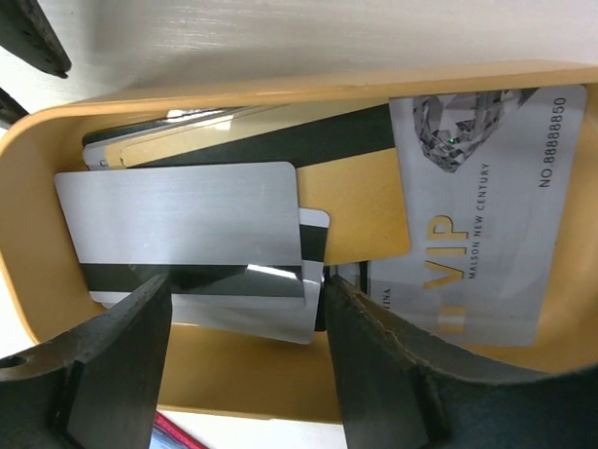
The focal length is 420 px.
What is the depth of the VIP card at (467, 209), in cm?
12.6
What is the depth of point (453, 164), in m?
0.121
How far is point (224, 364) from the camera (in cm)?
15.4
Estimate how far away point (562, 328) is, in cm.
13.8
